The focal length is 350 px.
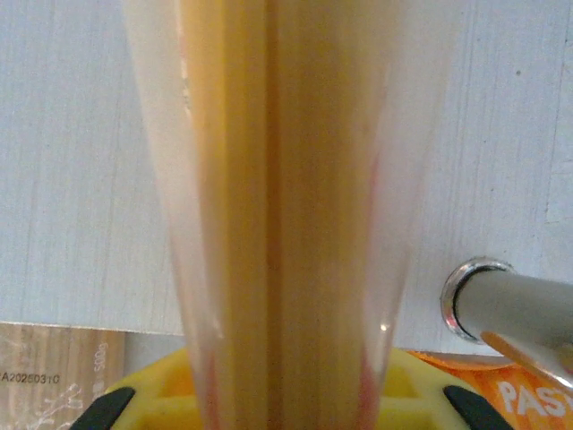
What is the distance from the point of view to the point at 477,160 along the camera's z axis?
0.12 meters

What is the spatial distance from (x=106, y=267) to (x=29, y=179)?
0.04 metres

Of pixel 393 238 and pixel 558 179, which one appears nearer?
pixel 393 238

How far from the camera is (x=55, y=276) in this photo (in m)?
0.12

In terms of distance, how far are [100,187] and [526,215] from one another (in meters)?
0.15

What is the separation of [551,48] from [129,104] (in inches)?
5.88

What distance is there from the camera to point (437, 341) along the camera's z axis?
0.12m

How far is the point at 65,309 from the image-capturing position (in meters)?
0.12

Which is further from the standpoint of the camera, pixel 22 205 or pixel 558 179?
pixel 558 179

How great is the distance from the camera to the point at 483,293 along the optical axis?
11.3cm

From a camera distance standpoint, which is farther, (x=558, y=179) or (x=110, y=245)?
(x=558, y=179)

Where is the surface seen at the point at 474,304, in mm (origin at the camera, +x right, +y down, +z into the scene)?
(63, 29, 114)

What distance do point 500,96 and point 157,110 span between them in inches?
4.74

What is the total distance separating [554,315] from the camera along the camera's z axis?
88mm

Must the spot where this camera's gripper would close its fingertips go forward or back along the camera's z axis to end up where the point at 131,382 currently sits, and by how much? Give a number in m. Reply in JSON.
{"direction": "back", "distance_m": 0.028}

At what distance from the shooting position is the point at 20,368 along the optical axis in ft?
0.49

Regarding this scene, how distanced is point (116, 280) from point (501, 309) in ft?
0.40

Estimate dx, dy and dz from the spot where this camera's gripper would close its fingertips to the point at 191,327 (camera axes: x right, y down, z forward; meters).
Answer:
(-0.033, 0.003, 0.027)

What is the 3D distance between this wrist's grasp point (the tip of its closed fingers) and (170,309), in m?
0.05

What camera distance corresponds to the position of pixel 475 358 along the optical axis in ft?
0.53

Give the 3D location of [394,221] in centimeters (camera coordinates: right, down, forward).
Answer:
(3.9, 0.2, 12.3)

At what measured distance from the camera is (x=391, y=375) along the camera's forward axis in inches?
2.62

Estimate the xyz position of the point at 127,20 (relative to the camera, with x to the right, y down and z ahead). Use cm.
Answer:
(-5.2, -6.5, 11.6)

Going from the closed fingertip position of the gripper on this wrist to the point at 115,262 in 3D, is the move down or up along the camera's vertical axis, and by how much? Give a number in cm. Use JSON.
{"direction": "up", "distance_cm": 1.9}

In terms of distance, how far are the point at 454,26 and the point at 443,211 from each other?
0.07m
